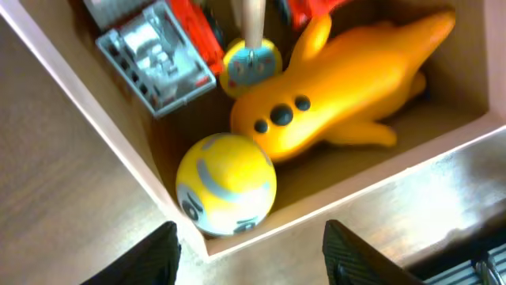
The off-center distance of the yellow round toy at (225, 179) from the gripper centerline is 1.3 centimeters left.
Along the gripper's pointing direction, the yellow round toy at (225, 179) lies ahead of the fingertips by 3.7 centimeters.
